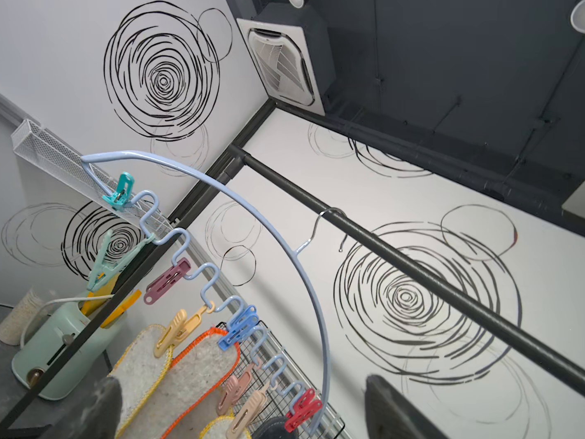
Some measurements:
Figure out whether the point at [531, 43] or the point at [566, 295] is nearer the camera. The point at [566, 295].
what's the real distance the point at [549, 109] to the point at [85, 66]
[mm] Roughly is fine. Approx. 3129 millimeters.
Tell me the distance from the camera to the point at [490, 204]. [mm] Roughly is fine. Approx. 660 millimeters.
Please report the distance between the lens and the point at [549, 109]. [mm] Roughly is fine. Approx. 2531 millimeters.
Depth estimate for the point at [85, 66], please. [mm] Roughly is fine. Approx. 554 millimeters.
How far away does the point at [536, 409] sit from the point where this was shot? [mm] Roughly is fine. Approx. 513 millimeters.
